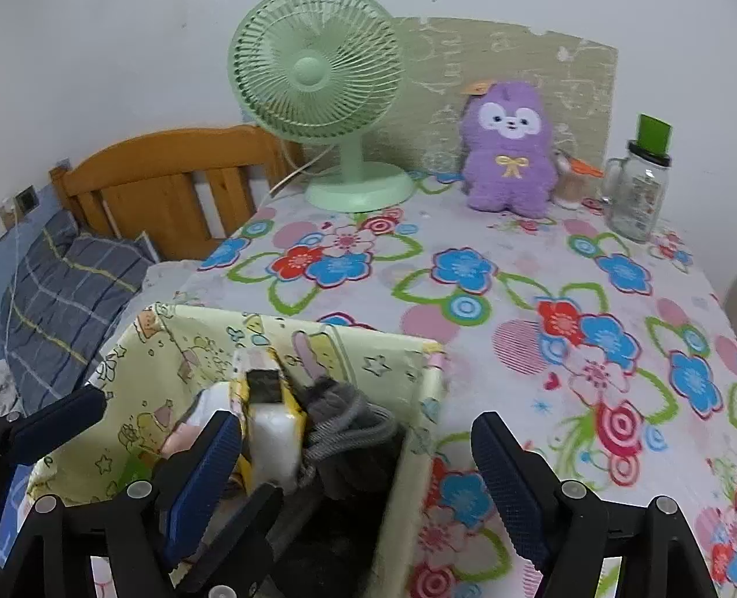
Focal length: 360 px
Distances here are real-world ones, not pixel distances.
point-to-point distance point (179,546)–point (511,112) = 56.9 cm
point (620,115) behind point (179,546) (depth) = 37.6 cm
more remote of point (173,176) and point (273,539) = point (173,176)
